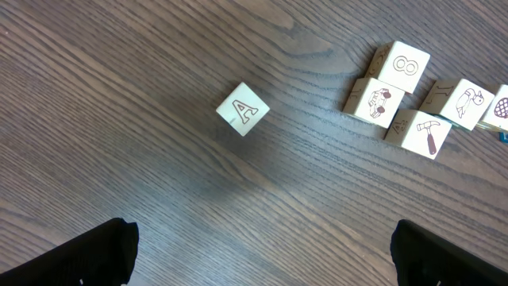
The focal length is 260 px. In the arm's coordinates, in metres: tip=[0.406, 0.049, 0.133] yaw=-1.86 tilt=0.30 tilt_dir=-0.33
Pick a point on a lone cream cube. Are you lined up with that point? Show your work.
Lone cream cube: pixel (244, 110)
Where the gripper would land: (252, 157)
Gap right in the picture ≈ -0.007 m
Gap up in the picture ≈ 0.043 m
Picture right, in the arm's axes = (cos(yaw), sin(yaw)) = (cos(-1.86), sin(-1.86)) = (-0.285, -0.958)
Picture up, in the arm's axes = (-sin(yaw), cos(yaw)) = (0.958, -0.285)
Move = gap right · picture right + gap up · picture up = -0.007 · (-0.285, -0.958) + 0.043 · (0.958, -0.285) = (0.043, -0.006) m
Target = tip + move = (0.406, 0.049) + (0.043, -0.006) = (0.449, 0.043) m
Length of the move = √(0.043² + (-0.006)²) = 0.043 m
Lined up (within 0.02 m)? 0.043 ≥ 0.02, so no
